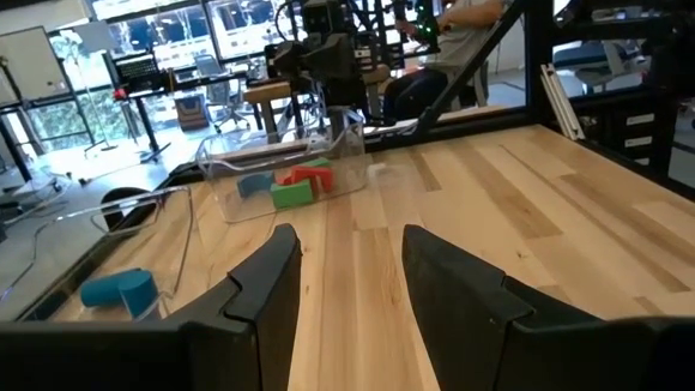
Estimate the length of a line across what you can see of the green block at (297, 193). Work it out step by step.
Physical size ~ 5.3 cm
Endpoints: (273, 196), (312, 192)
Size in the image = sqrt((312 - 273)**2 + (196 - 192)**2) = 39 px
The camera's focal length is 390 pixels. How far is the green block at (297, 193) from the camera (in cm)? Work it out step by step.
Distance = focal length * physical size / size in the image = 390 * 5.3 / 39 = 53.0 cm
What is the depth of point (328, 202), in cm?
50.2
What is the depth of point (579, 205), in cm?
37.8
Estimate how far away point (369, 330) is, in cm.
30.0
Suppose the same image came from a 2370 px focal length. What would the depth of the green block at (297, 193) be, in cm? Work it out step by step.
Distance = focal length * physical size / size in the image = 2370 * 5.3 / 39 = 322.1 cm
